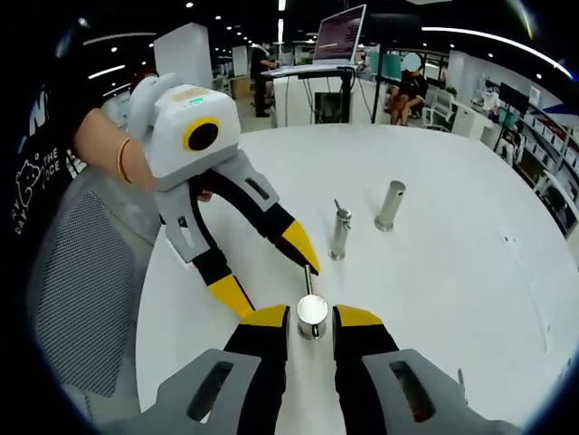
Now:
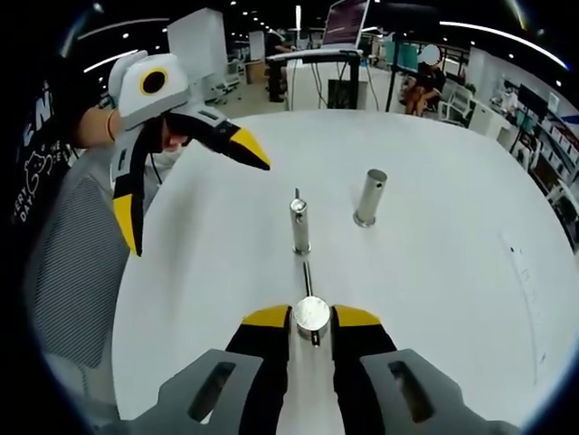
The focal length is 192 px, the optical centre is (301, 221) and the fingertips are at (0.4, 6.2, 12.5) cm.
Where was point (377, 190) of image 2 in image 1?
[398, 198]
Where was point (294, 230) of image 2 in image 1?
[334, 236]
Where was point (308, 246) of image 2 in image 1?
[344, 250]
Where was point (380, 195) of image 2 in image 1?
[400, 202]
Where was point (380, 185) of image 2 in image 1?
[401, 193]
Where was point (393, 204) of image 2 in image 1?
[403, 209]
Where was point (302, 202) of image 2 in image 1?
[347, 211]
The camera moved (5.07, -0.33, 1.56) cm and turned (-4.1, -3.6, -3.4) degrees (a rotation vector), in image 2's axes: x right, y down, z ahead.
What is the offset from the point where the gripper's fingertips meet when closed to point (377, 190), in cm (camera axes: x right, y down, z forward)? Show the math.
Same point in image 1: (398, 198)
Lens distortion: too large to triangulate
Estimated depth ≈ 17.1 cm
Right of the camera ≈ 7.2 cm
Down from the camera ≈ -2.9 cm
From the fingertips = (right, down, depth) - fingertips = (7.2, -2.9, 17.1) - (0.4, 6.2, 12.5) = (6.8, -9.1, 4.6) cm
Would the fingertips close on that exact spot? no
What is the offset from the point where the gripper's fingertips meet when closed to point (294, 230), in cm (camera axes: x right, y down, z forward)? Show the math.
Same point in image 1: (334, 236)
Lens distortion: small
Corrected for the turn = (334, 236) rotated by (4.1, 3.6, 3.4) degrees = (346, 225)
Disparity in x = 346 - 294 = 52 px
Pixels from centre = 346 - 301 = 45 px
Depth = (focal length * move right - pixels from centre * move ahead) / disparity = (192 * 5.07 - 45 * 1.56) / 52 = (973.44 - 70.2) / 52 = 903.24 / 52 = 17.4 cm
Right of the camera = (x - centre x) * depth / focal length = (294 - 301) * 17.4 / 192 = -0.6 cm
Down from the camera = (y - centre y) * depth / focal length = (230 - 221) * 17.4 / 192 = 0.8 cm
From the fingertips = (right, down, depth) - fingertips = (-0.6, 0.8, 17.4) - (0.4, 6.2, 12.5) = (-1.0, -5.4, 4.9) cm
Would the fingertips close on that exact spot? no
